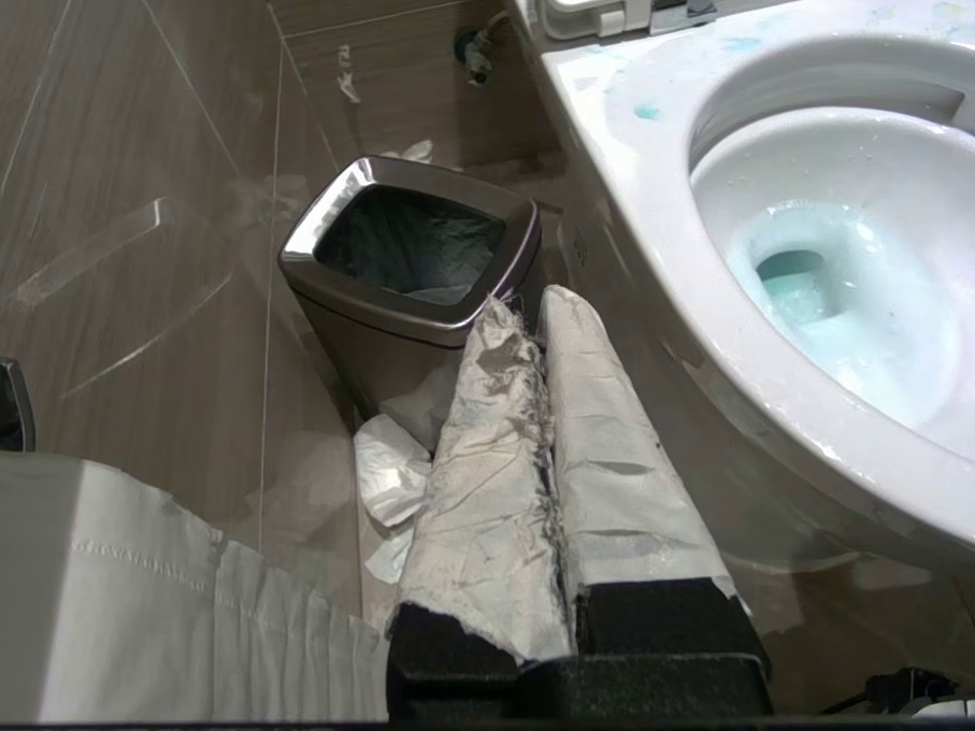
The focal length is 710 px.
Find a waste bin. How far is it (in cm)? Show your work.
Location: (410, 243)
Edge pixels: (337, 370), (486, 183)
Size in the image = sqrt((486 - 337)**2 + (370 - 183)**2) = 239 px
Actual size ~ 23.6 cm
Depth = focal length * actual size / size in the image = 710 * 23.6 / 239 = 70.1 cm
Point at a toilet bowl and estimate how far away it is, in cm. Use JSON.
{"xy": [859, 224], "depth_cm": 58.7}
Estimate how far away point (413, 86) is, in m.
1.013
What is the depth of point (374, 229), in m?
0.739
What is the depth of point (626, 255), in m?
0.489
